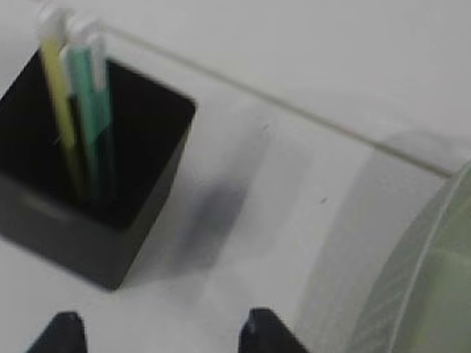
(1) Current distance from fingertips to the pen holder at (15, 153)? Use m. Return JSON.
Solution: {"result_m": 0.198}
